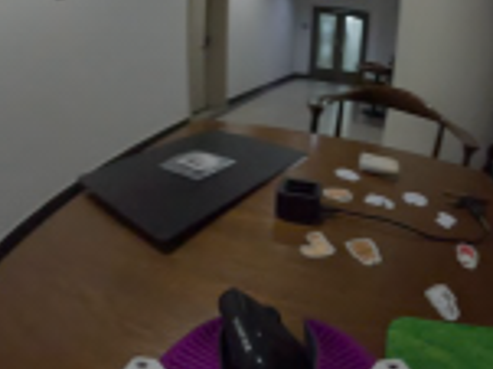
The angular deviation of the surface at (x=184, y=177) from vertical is 89 degrees.
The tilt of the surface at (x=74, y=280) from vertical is 90 degrees.
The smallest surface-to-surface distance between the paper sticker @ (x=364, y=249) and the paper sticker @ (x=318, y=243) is 1.4 cm.
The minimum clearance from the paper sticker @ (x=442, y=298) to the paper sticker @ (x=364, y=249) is 5.8 cm.
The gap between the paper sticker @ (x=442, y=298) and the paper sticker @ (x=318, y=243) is 10.2 cm.
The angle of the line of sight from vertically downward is 62 degrees.
